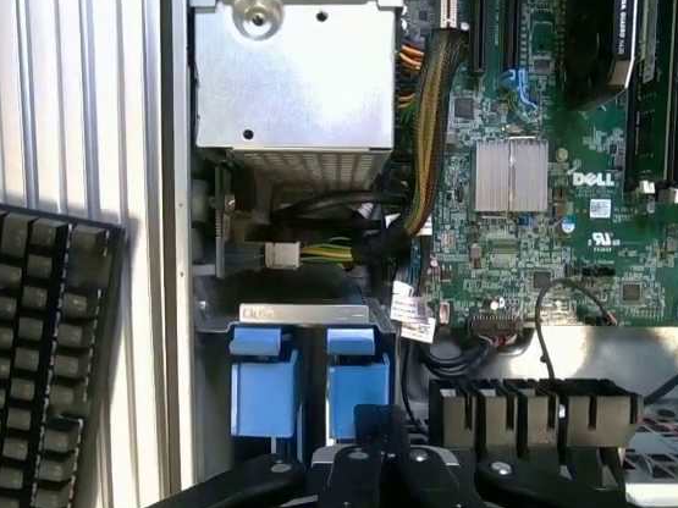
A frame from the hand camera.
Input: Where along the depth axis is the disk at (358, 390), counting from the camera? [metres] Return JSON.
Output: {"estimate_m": 0.166}
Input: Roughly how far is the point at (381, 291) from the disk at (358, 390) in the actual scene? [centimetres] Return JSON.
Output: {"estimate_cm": 9.1}
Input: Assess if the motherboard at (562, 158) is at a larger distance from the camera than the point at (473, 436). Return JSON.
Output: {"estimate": true}
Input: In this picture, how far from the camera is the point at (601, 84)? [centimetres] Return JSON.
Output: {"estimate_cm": 24.2}
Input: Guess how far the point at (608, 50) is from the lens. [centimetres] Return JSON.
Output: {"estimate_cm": 23.6}
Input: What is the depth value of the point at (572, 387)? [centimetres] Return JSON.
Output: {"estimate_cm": 24.7}
